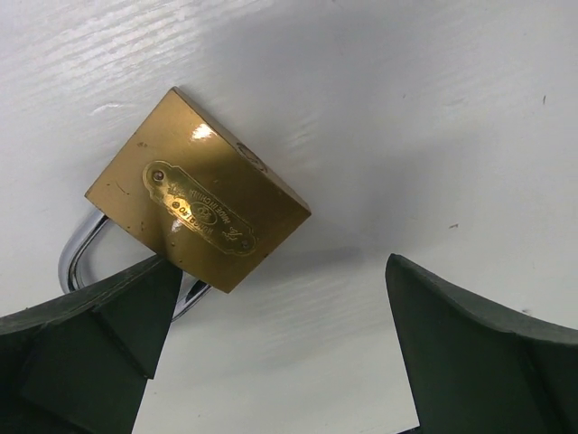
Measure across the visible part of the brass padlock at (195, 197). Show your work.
Physical span ≈ 6.4 cm
Edges: (128, 141), (267, 256)
Span in the image = √((267 − 128)² + (256 − 141)²) = 180 px
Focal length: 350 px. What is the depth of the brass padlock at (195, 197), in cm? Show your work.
Depth = focal length × physical span ÷ span in the image = 350 × 6.4 ÷ 180 = 12.4 cm
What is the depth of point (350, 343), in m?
0.19
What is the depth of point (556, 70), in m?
0.14
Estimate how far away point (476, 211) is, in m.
0.16
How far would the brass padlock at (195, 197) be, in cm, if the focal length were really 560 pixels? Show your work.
Depth = focal length × physical span ÷ span in the image = 560 × 6.4 ÷ 180 = 19.9 cm
